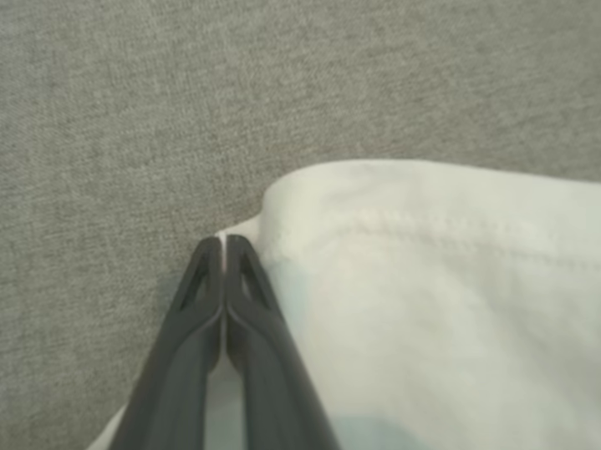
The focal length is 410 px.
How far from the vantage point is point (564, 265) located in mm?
101

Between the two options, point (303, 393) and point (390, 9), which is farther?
point (390, 9)

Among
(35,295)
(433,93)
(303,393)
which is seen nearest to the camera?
(303,393)

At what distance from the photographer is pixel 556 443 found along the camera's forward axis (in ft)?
0.314

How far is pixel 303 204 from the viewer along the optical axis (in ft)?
0.322

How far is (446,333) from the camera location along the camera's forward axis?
0.098m

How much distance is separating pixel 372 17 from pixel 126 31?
0.228 ft

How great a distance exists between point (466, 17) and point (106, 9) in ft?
0.335

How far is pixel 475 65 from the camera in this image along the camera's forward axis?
0.119 m

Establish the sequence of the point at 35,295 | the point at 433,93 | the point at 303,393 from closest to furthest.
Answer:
the point at 303,393, the point at 35,295, the point at 433,93

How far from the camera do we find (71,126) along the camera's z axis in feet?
0.328

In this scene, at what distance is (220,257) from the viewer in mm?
90

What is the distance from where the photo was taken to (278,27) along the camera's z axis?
0.379 feet

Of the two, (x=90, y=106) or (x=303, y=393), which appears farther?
(x=90, y=106)

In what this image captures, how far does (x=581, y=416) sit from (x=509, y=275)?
0.107ft

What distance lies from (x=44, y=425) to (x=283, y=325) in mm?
61

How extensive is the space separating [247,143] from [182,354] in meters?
0.057

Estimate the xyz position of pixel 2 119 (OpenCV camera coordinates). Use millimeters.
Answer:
(-81, -29, 98)

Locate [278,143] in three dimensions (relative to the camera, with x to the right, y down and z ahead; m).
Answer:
(-0.006, -0.021, 0.106)

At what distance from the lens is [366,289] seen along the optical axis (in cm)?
9.7

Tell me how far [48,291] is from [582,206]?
0.127m

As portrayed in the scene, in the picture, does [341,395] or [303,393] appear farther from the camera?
[341,395]

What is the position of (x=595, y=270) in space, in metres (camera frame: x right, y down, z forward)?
(0.063, 0.010, 0.102)
